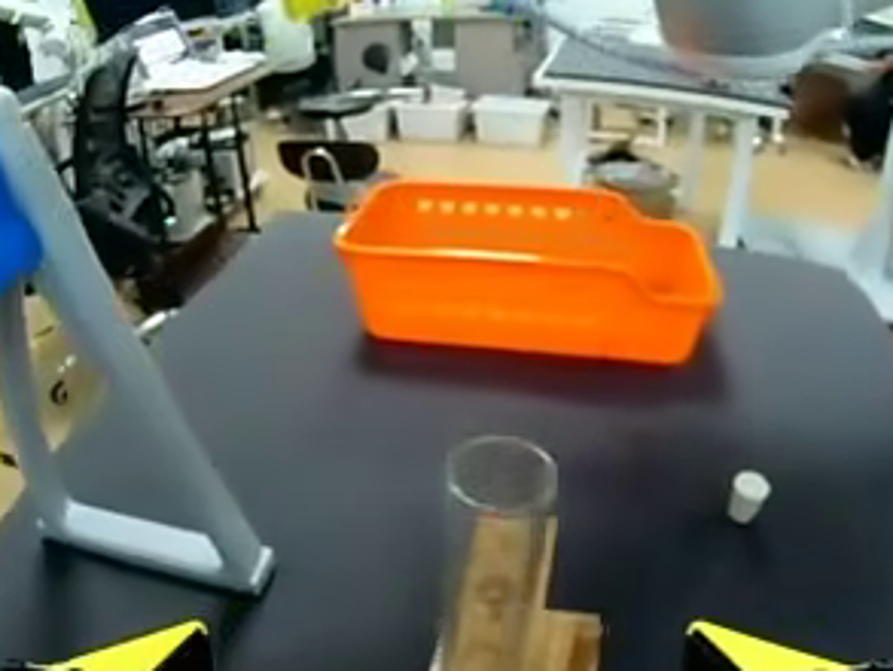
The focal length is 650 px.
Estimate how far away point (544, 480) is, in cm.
11.9
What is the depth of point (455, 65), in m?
3.439
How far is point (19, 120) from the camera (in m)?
0.198
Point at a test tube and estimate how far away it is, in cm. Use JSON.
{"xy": [495, 556], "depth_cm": 12.1}
